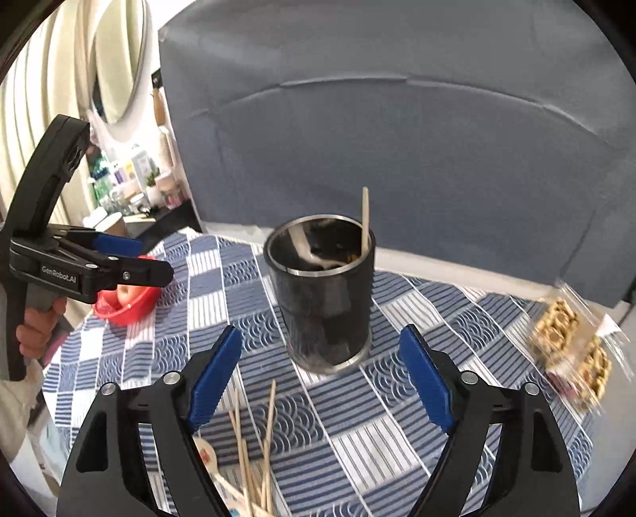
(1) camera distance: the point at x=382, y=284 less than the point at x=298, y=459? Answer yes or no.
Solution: no
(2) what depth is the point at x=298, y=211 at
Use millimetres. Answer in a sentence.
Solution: From where the picture was taken, the point at x=298, y=211 is about 490 mm away.
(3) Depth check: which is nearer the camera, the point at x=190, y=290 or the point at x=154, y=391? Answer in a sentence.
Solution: The point at x=190, y=290 and the point at x=154, y=391 differ in depth, and the closer of them is the point at x=154, y=391.
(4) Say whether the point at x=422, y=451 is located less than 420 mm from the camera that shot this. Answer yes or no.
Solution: yes
